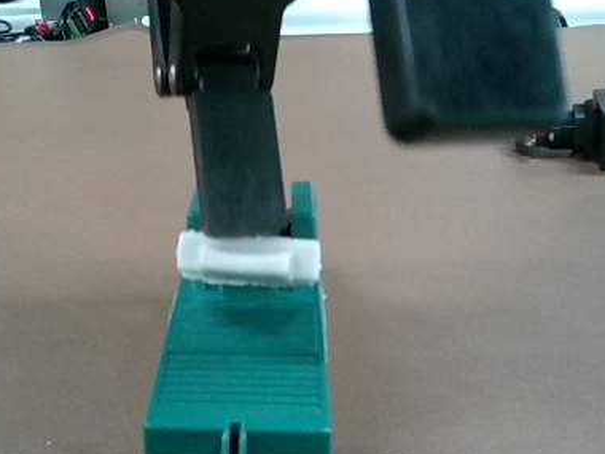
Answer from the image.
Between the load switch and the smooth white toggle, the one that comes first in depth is the load switch.
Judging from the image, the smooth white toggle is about 4 cm long.
